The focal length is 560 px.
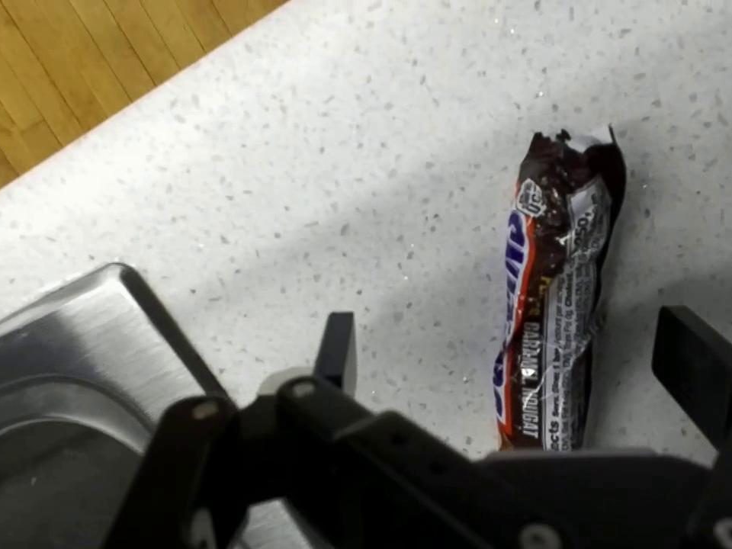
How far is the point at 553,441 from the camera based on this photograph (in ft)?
0.590

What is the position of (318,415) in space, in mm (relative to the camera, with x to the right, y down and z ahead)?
(-9, 27, 109)

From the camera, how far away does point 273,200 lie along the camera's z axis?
0.658 ft

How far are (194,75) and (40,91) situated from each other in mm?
1174

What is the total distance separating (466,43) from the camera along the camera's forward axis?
17.8cm

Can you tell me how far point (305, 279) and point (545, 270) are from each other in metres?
0.086

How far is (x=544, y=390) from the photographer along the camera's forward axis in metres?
0.178

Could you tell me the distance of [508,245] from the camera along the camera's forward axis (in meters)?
0.179

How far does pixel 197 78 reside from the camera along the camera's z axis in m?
0.194

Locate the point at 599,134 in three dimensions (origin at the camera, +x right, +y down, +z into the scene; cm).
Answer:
(6.8, -4.1, 15.9)

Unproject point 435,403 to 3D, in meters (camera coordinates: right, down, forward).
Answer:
(0.026, 0.049, 0.211)

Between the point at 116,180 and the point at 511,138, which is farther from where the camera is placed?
the point at 116,180

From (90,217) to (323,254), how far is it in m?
0.087

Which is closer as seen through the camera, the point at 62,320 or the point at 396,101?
the point at 396,101

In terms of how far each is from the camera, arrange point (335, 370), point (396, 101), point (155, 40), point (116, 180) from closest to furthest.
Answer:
point (335, 370) < point (396, 101) < point (116, 180) < point (155, 40)

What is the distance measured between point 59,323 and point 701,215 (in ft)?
0.772

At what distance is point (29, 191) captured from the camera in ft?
0.700

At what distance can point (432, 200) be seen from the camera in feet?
0.630

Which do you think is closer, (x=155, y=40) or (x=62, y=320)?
(x=62, y=320)

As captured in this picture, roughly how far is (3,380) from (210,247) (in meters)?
0.104

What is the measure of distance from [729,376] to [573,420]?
64 mm

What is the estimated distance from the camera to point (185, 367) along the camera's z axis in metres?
0.219

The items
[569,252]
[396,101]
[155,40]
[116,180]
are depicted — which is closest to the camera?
[569,252]
